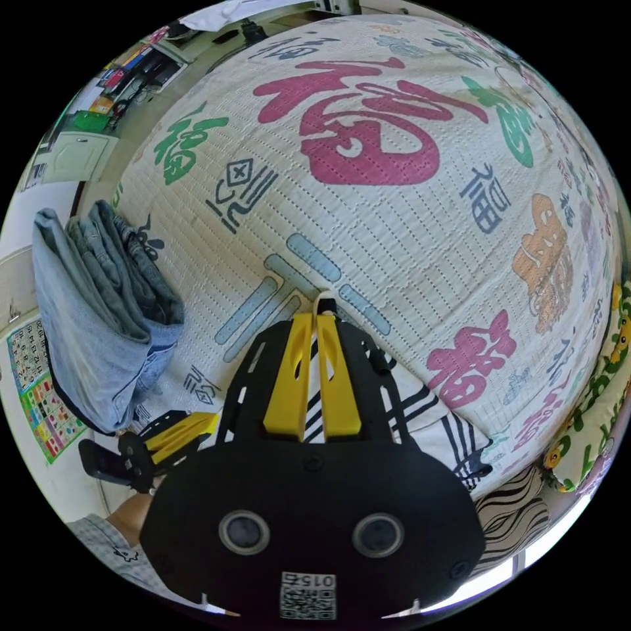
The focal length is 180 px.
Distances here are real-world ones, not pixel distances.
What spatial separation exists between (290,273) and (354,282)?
0.156 feet

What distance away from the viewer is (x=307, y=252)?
12.6 cm

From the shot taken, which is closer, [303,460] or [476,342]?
[303,460]

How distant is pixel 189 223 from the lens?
0.12 m

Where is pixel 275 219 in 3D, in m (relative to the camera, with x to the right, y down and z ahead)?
(-0.031, -0.074, 0.119)

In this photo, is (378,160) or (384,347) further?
(384,347)

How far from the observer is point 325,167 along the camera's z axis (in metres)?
0.10

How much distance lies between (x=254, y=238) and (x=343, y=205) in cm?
6.9

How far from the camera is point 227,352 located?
0.526 ft

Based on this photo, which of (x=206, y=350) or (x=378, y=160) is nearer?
(x=378, y=160)

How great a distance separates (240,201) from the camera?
0.12 m

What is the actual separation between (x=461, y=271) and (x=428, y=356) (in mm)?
77

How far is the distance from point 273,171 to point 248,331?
0.425 feet

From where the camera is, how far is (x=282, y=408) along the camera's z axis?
0.211ft

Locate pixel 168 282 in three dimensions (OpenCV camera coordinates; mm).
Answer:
(-146, -37, 143)

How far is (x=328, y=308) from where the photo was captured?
0.13 meters

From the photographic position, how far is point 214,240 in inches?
5.03

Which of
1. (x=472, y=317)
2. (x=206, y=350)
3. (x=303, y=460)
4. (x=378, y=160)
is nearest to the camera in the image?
(x=303, y=460)

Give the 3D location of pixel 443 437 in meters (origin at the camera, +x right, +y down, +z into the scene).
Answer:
(0.161, 0.148, 0.175)

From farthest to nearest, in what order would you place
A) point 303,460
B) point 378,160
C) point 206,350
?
point 206,350 → point 378,160 → point 303,460

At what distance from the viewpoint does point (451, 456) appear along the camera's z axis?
0.19 meters

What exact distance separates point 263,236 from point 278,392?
0.355 feet

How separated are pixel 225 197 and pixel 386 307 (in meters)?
0.15
